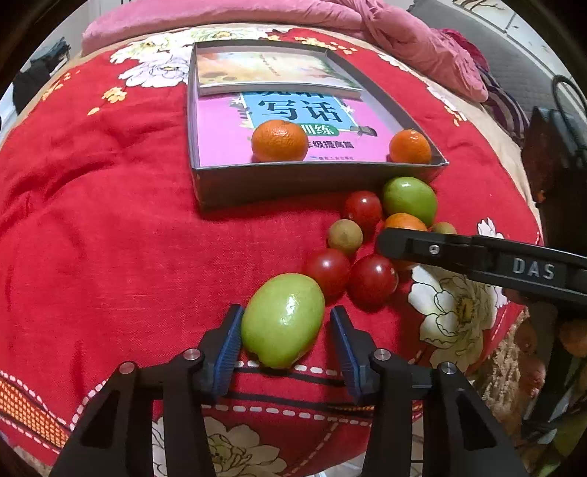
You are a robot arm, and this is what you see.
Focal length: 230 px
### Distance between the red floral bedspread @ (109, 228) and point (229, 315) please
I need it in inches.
4 inches

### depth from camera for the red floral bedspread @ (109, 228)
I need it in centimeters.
11 centimeters

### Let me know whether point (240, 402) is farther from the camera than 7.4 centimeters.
Yes

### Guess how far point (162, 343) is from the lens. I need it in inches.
4 inches

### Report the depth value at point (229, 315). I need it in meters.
0.10 meters

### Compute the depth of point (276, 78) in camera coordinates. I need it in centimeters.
22 centimeters

